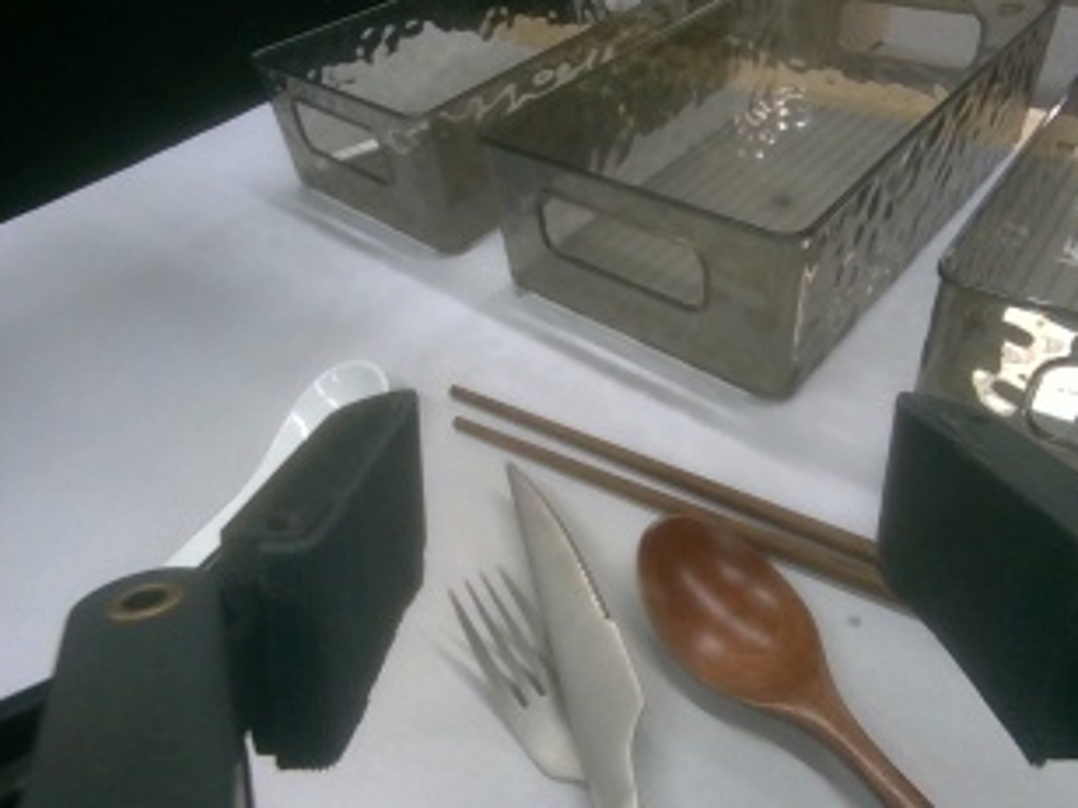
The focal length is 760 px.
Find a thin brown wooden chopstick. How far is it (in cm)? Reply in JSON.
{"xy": [705, 487], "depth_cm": 26.5}
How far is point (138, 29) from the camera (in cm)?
57.7
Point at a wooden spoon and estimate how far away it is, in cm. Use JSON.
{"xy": [729, 617], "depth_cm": 21.3}
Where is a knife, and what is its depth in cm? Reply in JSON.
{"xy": [593, 659], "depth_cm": 21.2}
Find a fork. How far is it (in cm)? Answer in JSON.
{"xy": [516, 659], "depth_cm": 23.0}
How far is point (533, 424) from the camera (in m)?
0.297
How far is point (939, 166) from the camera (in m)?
0.320
